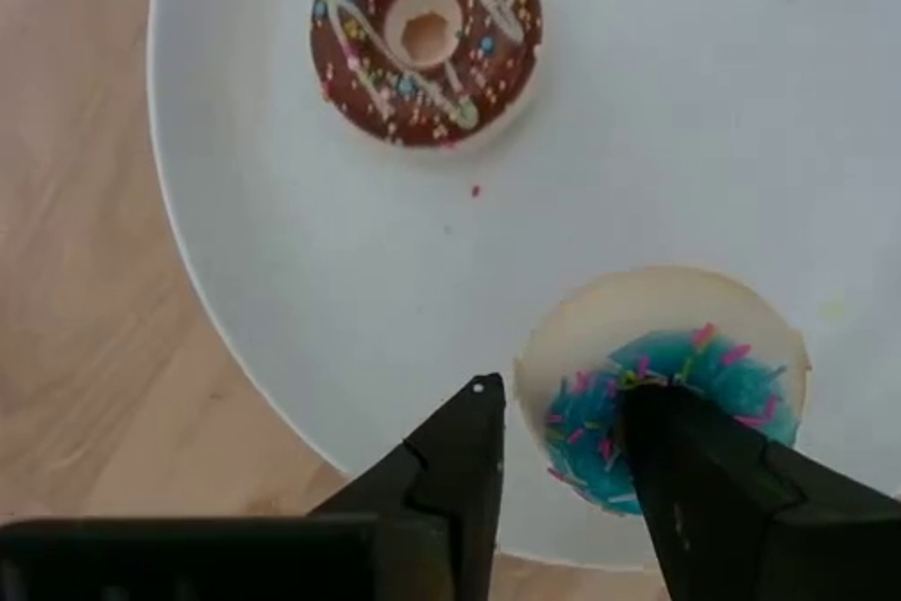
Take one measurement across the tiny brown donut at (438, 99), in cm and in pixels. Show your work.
Real size ≈ 4.4 cm
Edge pixels: (311, 52), (537, 52)
Size in pixels = 537 - 311 = 226 px
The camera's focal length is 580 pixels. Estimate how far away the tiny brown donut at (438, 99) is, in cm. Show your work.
Depth = focal length × real size / size in pixels = 580 × 4.4 / 226 = 11.3 cm
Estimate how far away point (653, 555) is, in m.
0.138
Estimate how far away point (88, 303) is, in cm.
14.7
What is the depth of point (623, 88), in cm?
13.0
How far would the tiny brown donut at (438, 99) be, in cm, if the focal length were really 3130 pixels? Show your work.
Depth = focal length × real size / size in pixels = 3130 × 4.4 / 226 = 60.9 cm
